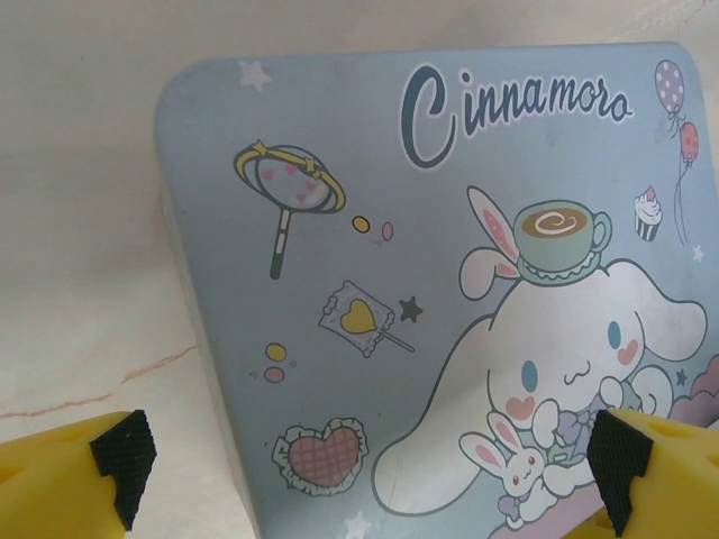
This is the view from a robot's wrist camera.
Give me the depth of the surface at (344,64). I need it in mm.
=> roughly 95 mm
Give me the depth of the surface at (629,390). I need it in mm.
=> roughly 123 mm
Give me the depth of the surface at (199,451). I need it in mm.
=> roughly 147 mm
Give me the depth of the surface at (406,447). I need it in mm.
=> roughly 95 mm
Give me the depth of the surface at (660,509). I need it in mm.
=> roughly 73 mm
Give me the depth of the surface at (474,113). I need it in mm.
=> roughly 106 mm
